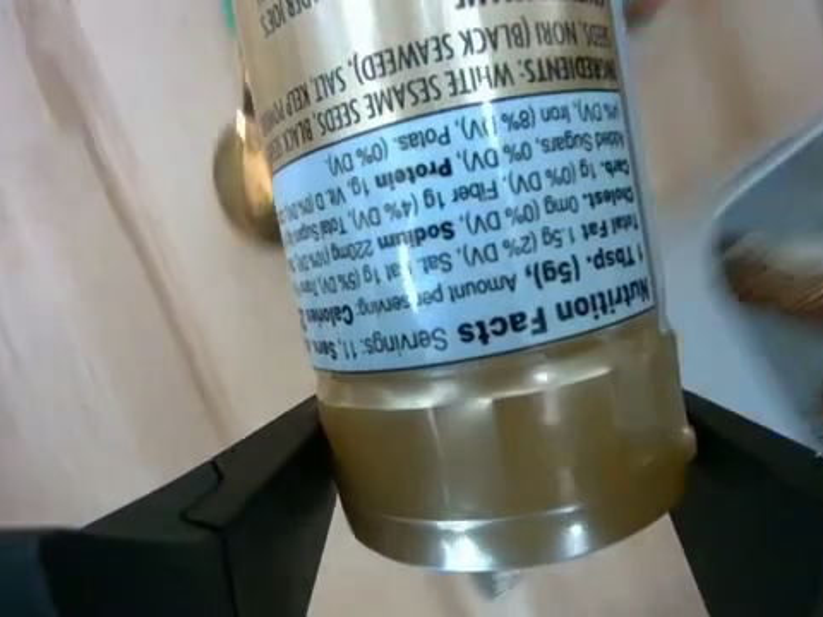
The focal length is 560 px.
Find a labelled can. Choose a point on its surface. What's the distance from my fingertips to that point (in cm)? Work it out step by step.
Where the fingertips would meet: at (493, 410), depth ≈ 11.0 cm
Labelled can: at (443, 119), depth ≈ 6.8 cm
Ahead = object depth - fingertip depth = 6.8 - 11.0 = -4.2 cm
Right of the fingertips ≈ -1.0 cm
Down from the fingertips ≈ -4.3 cm
Total distance = √(ahead² + right² + down²) = √((-4.2)² + (-1.0)² + (-4.3)²) = 6.1 cm
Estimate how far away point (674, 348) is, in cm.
8.3
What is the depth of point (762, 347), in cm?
19.4
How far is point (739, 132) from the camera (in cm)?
28.7
